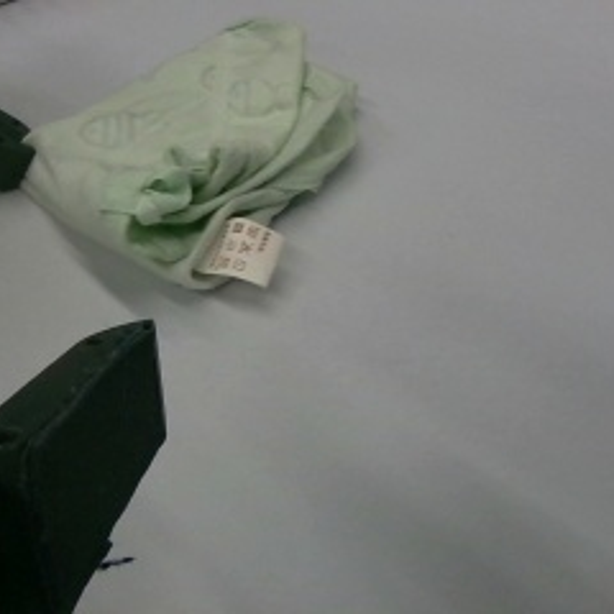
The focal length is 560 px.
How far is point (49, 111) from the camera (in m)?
0.26
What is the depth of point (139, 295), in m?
0.18
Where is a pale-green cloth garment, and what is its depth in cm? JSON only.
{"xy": [221, 136], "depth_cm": 20.1}
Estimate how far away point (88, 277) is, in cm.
18.6
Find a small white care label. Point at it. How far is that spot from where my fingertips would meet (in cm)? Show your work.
Where the fingertips would meet: pixel (391, 338), depth ≈ 11.2 cm
Small white care label: pixel (244, 254), depth ≈ 17.6 cm
Forward = object depth − fingertip depth = 17.6 − 11.2 = 6.4 cm
Right of the fingertips ≈ -4.1 cm
Down from the fingertips ≈ -2.3 cm
Distance = √(forward² + right² + down²) = √(6.4² + (-4.1)² + (-2.3)²) = 7.9 cm
